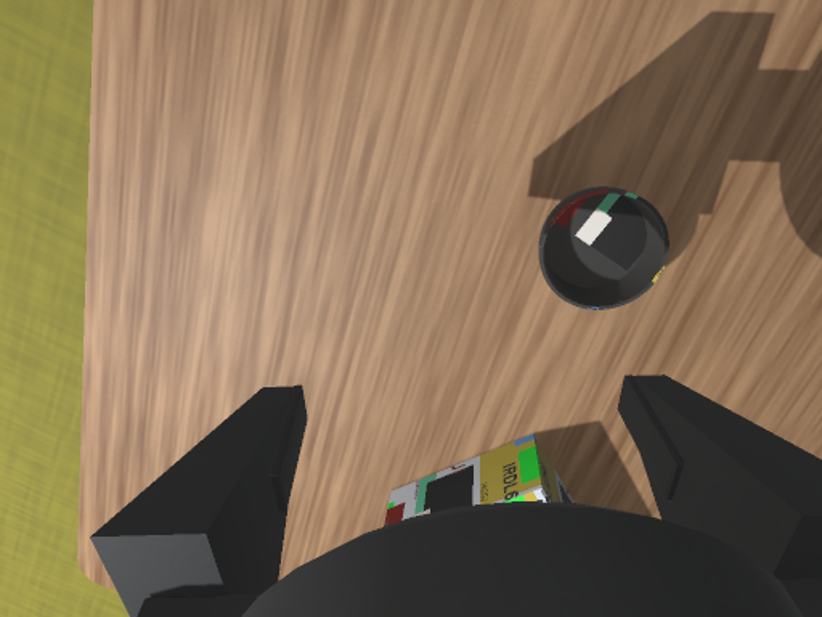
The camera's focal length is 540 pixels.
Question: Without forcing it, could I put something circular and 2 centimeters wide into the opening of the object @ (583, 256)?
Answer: yep

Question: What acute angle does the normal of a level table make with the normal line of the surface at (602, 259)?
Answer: 0°

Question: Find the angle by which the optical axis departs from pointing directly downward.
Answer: 24°

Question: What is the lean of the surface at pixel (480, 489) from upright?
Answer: 0°

